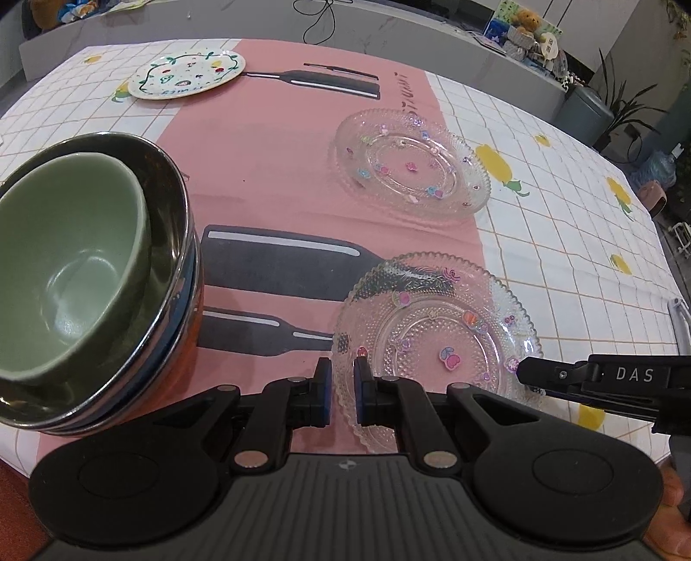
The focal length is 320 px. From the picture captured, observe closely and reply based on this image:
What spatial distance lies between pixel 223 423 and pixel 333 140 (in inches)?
10.19

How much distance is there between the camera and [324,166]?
0.822ft

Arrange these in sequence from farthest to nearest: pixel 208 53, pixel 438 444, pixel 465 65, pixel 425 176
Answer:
pixel 465 65 → pixel 208 53 → pixel 425 176 → pixel 438 444

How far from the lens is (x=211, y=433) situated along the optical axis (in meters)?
0.07

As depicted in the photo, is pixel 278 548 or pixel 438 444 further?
pixel 438 444

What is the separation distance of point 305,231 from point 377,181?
82 mm

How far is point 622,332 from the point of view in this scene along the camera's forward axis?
0.25m

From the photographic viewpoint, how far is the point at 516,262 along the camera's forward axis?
25.0cm

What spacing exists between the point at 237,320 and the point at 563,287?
27.6 cm

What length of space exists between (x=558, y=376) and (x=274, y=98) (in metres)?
0.35

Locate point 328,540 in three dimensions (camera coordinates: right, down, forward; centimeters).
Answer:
(-0.3, 3.9, 3.9)

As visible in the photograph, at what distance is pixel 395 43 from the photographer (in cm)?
107.7

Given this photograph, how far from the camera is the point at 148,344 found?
0.08m

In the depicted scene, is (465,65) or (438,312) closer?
(438,312)

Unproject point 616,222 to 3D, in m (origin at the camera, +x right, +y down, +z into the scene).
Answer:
(0.417, -0.102, 0.357)

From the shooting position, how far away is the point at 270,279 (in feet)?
0.64

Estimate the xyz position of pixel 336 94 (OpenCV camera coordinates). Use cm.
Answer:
(-1.1, -21.7, 31.4)

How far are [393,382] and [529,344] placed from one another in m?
0.15

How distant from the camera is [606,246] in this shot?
311mm

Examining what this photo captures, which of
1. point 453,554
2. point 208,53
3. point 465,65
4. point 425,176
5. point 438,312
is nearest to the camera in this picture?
point 453,554

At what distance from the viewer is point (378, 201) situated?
0.24 metres

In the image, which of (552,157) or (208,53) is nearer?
(208,53)

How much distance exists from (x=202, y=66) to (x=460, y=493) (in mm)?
448
